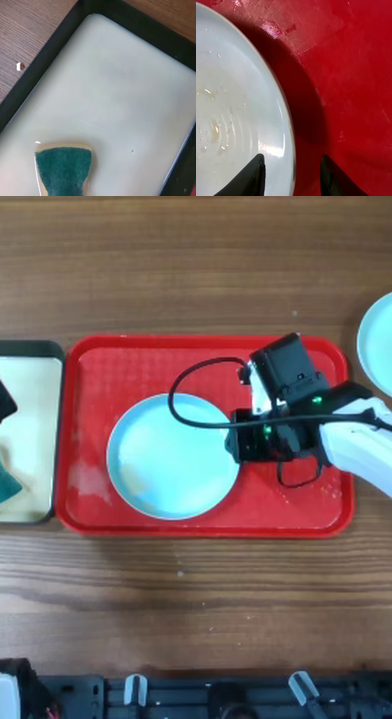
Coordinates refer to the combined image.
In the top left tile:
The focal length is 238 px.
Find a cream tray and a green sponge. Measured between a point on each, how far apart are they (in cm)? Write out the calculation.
Cream tray: pixel (143, 17), depth ≈ 25.6 cm
Green sponge: pixel (64, 168), depth ≈ 23.8 cm
Difference in the image plane ≈ 17.7 cm
Depth difference = 25.6 − 23.8 = 1.8 cm
Total distance = √(difference in the image plane² + depth difference²) = √(17.7² + 1.8²) = 17.8 cm
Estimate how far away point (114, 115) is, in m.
0.26
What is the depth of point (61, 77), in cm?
27.0
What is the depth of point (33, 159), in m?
0.24
